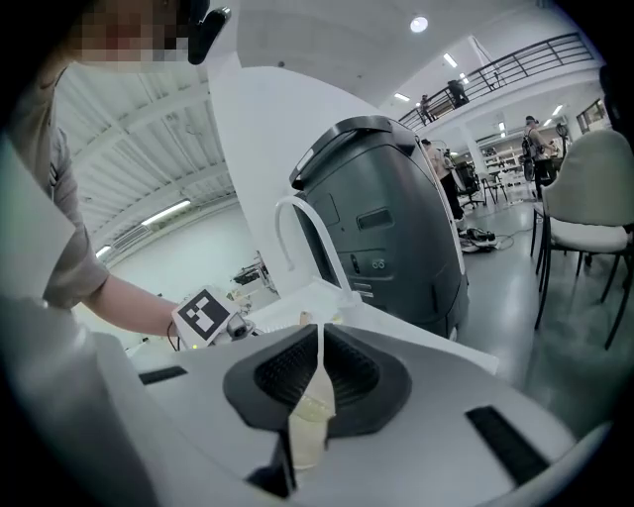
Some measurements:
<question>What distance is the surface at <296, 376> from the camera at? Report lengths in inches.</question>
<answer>3.1</answer>
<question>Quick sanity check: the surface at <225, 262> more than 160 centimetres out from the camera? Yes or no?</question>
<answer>yes</answer>
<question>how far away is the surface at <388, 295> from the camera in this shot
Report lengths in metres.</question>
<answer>0.523</answer>
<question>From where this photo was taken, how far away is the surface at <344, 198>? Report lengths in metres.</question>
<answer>0.523</answer>
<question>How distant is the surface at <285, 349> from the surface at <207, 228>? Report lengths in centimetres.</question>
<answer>427.0</answer>
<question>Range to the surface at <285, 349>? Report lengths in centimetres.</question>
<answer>7.1</answer>
